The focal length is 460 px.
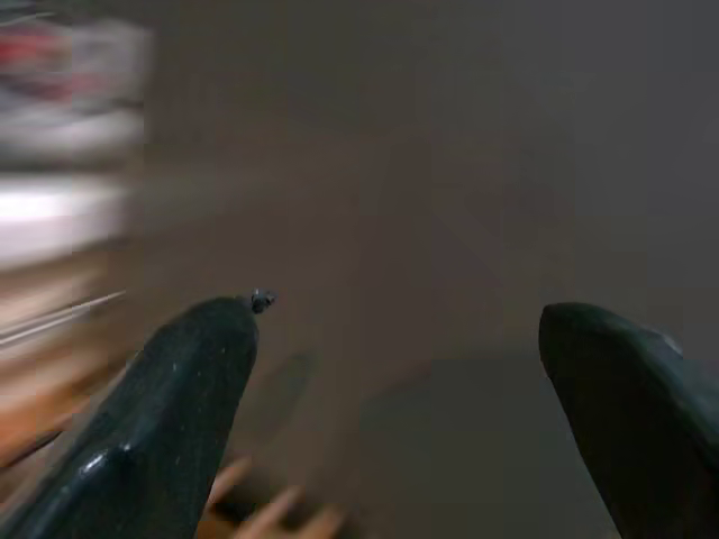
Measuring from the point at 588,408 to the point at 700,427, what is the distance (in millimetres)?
24

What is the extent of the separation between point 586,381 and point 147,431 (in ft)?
0.236

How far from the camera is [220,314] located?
8.2 cm

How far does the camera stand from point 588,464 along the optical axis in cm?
8.1

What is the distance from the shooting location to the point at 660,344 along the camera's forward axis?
0.071 meters

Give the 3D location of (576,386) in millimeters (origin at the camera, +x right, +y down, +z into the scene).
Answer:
(40, 22, 85)

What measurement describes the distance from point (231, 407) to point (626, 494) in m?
0.067

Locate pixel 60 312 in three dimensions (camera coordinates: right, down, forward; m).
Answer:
(-0.225, 0.034, 0.338)

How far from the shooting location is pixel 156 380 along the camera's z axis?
63 mm

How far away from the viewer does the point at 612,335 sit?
0.076 meters

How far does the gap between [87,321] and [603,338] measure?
35.5cm

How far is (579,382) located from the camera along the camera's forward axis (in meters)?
0.084

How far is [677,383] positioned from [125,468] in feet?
0.241

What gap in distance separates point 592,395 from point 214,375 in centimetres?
6.5

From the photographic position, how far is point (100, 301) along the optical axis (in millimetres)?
324

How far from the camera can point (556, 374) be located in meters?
0.093

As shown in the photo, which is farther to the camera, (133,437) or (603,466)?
(603,466)

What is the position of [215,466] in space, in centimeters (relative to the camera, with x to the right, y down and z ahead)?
(-2.5, 3.4, 7.8)

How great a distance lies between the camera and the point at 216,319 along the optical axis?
0.262ft
